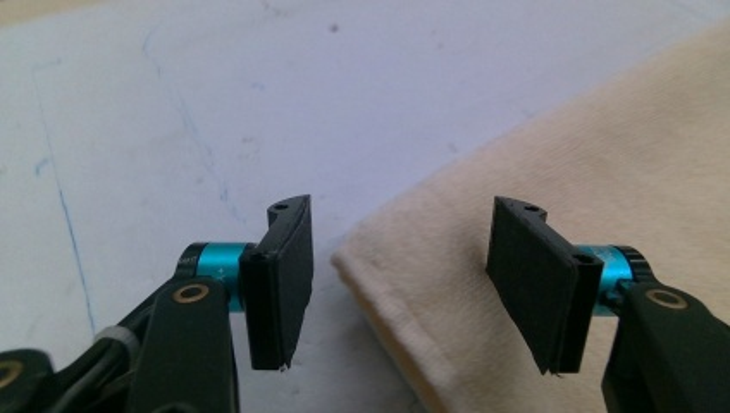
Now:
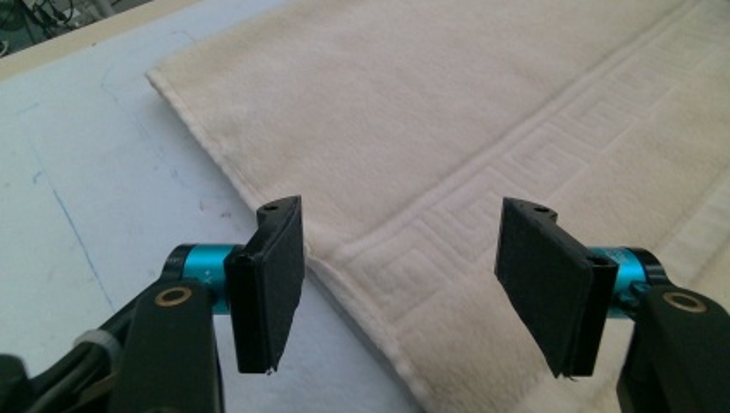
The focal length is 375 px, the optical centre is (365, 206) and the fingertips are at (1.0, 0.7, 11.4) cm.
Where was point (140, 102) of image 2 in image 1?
[188, 79]
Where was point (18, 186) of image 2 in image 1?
[16, 176]
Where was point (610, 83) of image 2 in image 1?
out of view
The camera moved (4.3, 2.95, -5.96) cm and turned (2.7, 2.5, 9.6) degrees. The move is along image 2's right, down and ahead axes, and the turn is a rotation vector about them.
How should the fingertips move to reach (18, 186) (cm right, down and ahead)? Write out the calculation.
Match in image 1: (16, 176)
Lens distortion: small
With the camera's turn undone = (16, 176) rotated by (-2.7, -2.5, -9.6) degrees = (-15, 255)
Shift in y = 255 - 186 = 69 px
Pixels from centre = 255 - 206 = 49 px
Depth = (focal length * move down - pixels from centre * move ahead) / shift = (375 * 2.95 - 49 * (-5.96)) / 69 = (1106.25 - (-292.04)) / 69 = 1398.29 / 69 = 20.3 cm
Right of the camera ~ -19.0 cm
Down from the camera ~ -1.1 cm
From the fingertips = (right, down, depth) - fingertips = (-19.0, -1.1, 20.3) - (1.0, 0.7, 11.4) = (-20.0, -1.8, 8.9) cm
Is that point where the fingertips would close? no
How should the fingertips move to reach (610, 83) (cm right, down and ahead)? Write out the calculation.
Match in image 1: out of view, so can't triangulate
Estimated depth ~ 22.7 cm
Right of the camera ~ 15.0 cm
Down from the camera ~ -7.6 cm
From the fingertips = (right, down, depth) - fingertips = (15.0, -7.6, 22.7) - (1.0, 0.7, 11.4) = (14.0, -8.3, 11.3) cm
Is that point where the fingertips would close? no
